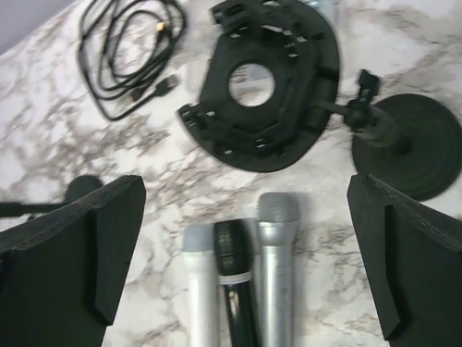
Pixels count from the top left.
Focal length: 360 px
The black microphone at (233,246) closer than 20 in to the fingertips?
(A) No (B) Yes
(B) Yes
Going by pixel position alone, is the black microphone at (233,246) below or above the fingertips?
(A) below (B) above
(A) below
